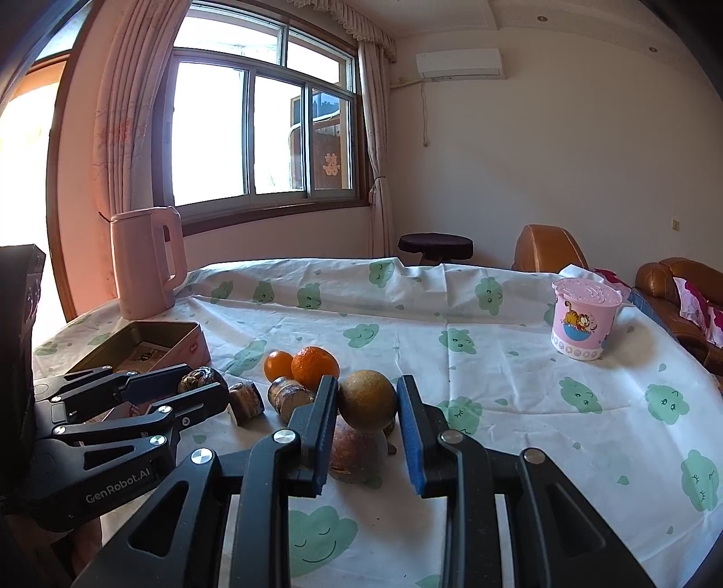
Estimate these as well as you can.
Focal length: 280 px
[request] Tell me the distance from the camera to the surface at x=479, y=140.
(a) 2.90 m
(b) 1.92 m
[reply] (b) 1.92 m
[request] Depth to the surface at x=148, y=211, please.
(a) 0.81 m
(b) 3.60 m
(c) 0.38 m
(d) 1.71 m
[reply] (c) 0.38 m
[request] Distance to the surface at x=289, y=142 exceeds distance to the surface at x=428, y=494 by how much?
(a) 2.73 m
(b) 1.55 m
(c) 4.79 m
(d) 8.41 m
[reply] (b) 1.55 m
